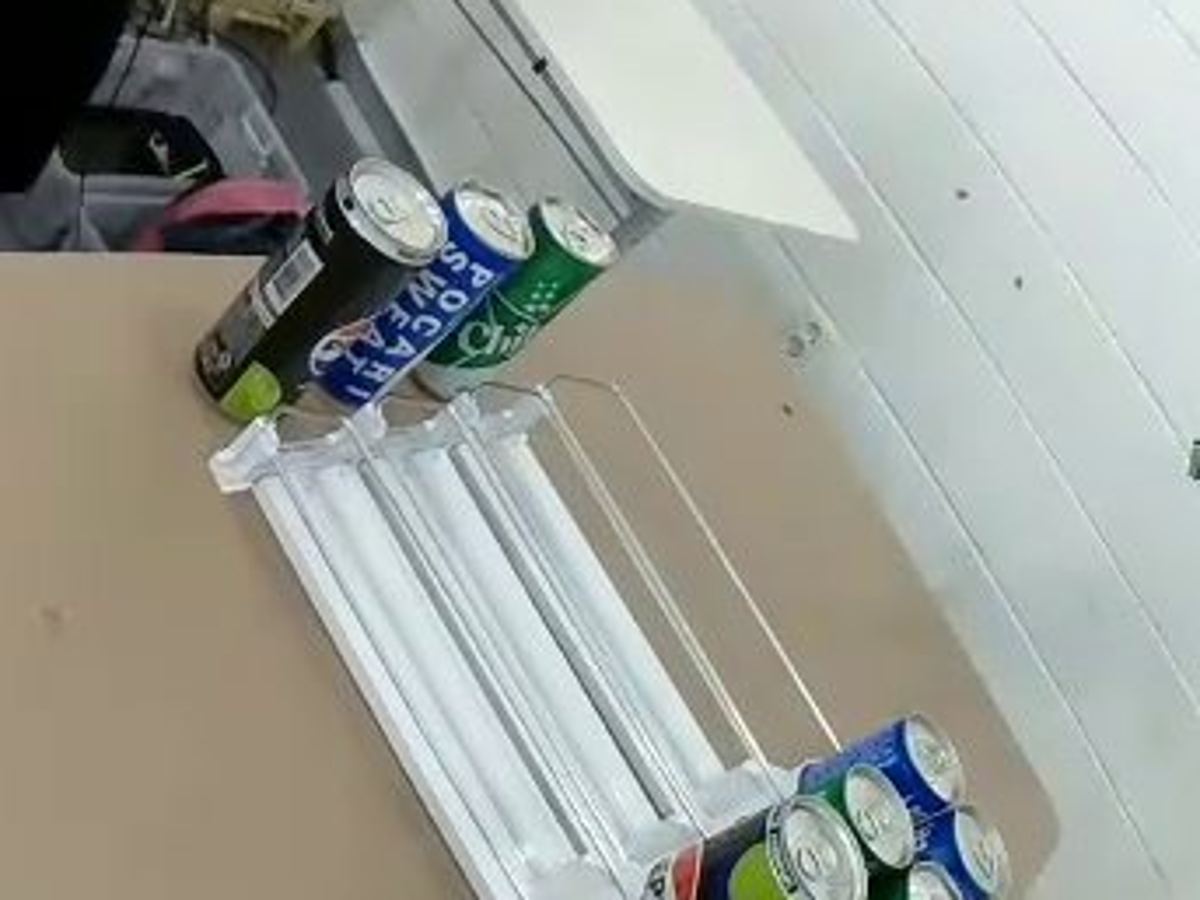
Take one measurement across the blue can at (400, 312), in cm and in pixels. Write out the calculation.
Physical size ≈ 13.6 cm
Endpoints: (323, 390), (514, 199)
Size in the image = √((514 - 323)² + (390 - 199)²) = 270 px
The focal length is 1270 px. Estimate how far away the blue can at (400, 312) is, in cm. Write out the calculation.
Depth = focal length · physical size / size in the image = 1270 · 13.6 / 270 = 64.0 cm
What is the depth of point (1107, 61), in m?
1.732
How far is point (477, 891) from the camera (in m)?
0.557
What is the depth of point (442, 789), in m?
0.563
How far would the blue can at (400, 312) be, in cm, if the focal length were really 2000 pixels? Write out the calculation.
Depth = focal length · physical size / size in the image = 2000 · 13.6 / 270 = 100.7 cm
